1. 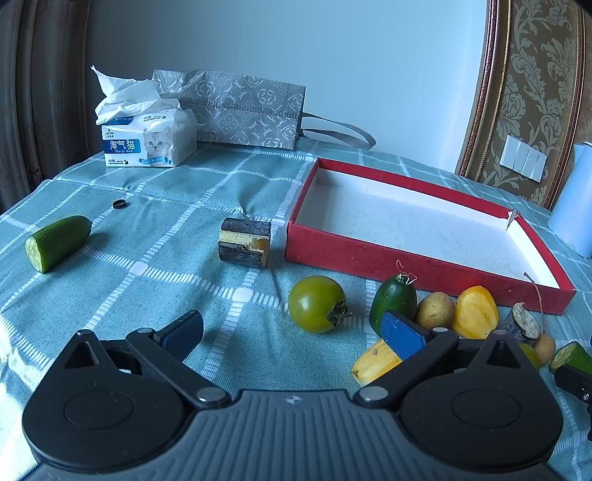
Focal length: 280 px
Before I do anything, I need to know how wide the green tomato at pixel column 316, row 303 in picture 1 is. Approx. 0.035 m
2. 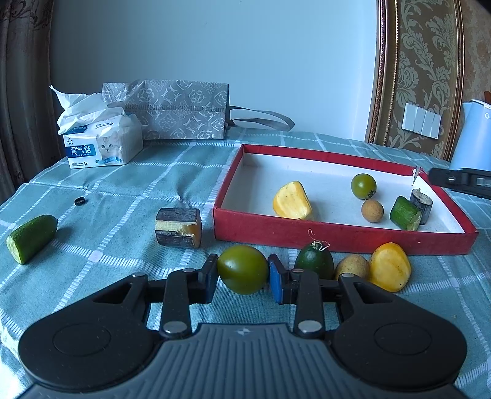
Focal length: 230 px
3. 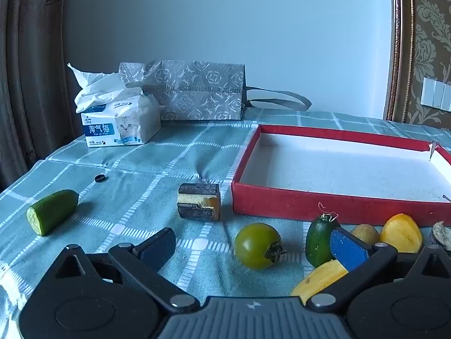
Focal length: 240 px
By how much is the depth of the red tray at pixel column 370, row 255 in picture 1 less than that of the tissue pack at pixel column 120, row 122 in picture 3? 0.159 m
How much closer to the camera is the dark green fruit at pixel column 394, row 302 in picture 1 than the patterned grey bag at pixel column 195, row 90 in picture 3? 0.318 m
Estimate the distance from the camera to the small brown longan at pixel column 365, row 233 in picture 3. Approx. 0.167 m
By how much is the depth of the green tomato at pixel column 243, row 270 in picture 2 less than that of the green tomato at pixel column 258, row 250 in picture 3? 0.028 m
